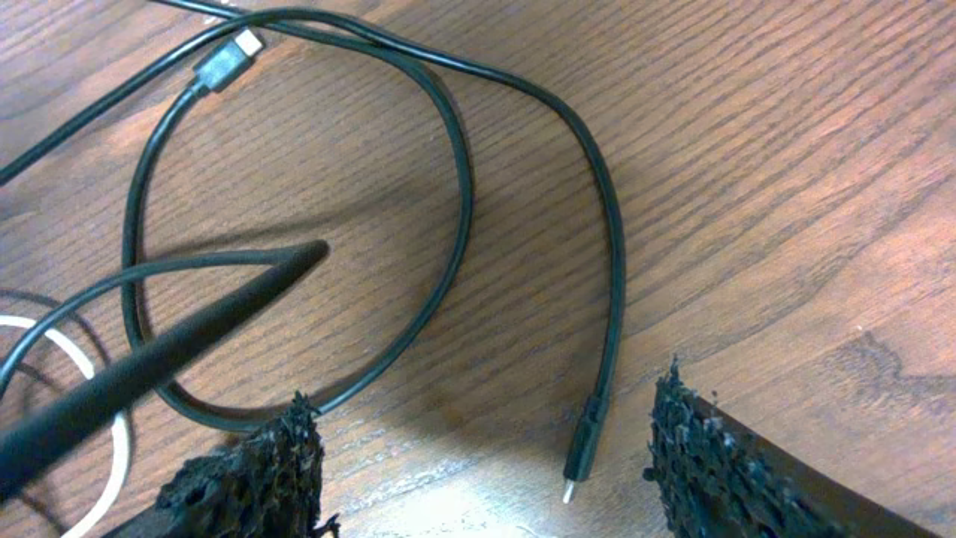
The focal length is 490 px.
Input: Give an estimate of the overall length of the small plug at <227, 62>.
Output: 3.0 centimetres
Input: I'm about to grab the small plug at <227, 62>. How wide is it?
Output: 1.4 centimetres
